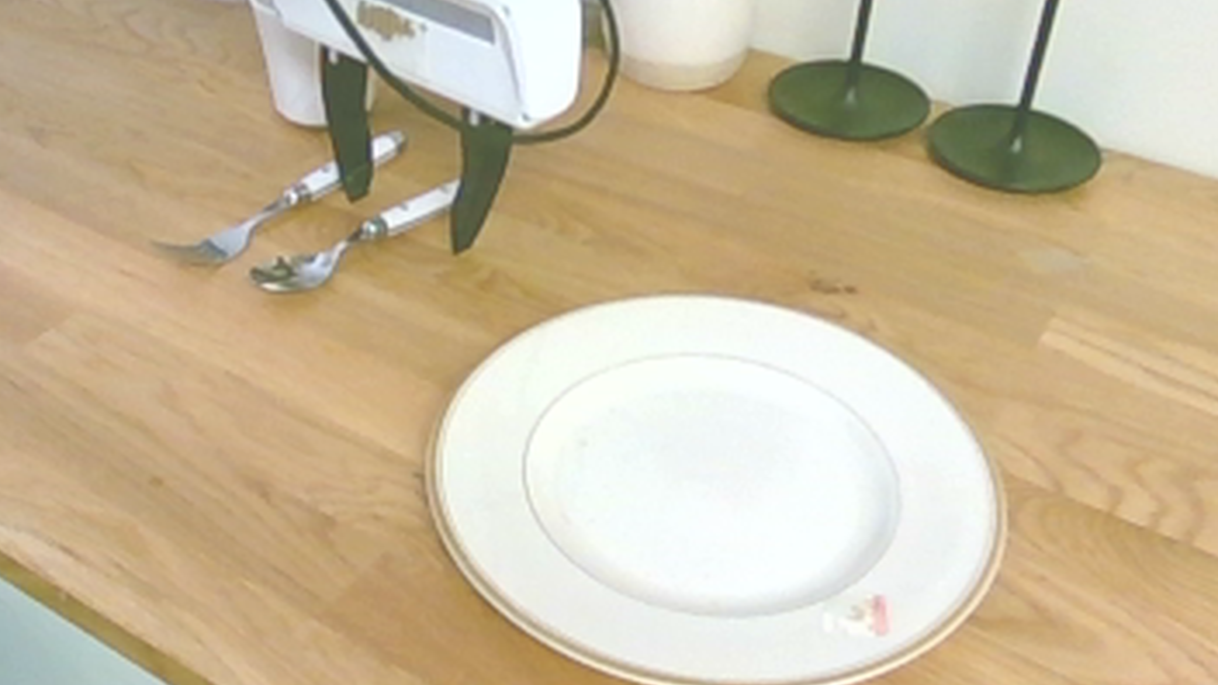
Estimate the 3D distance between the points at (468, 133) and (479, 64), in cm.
4.7
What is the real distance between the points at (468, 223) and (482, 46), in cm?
11.1
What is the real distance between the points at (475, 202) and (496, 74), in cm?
8.8
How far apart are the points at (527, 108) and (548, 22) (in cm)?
4.4
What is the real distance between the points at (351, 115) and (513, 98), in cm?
13.9
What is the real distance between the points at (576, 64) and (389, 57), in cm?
10.8
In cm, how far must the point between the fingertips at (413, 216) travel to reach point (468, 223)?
5.6
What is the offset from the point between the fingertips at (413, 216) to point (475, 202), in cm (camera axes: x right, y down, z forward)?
3.7, -0.3, -5.2
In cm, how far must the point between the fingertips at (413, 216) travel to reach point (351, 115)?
6.8
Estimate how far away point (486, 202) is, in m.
0.76
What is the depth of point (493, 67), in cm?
68.2
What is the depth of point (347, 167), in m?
0.81
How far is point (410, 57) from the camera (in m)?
0.72
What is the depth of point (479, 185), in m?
0.74
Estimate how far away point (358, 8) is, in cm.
73.3
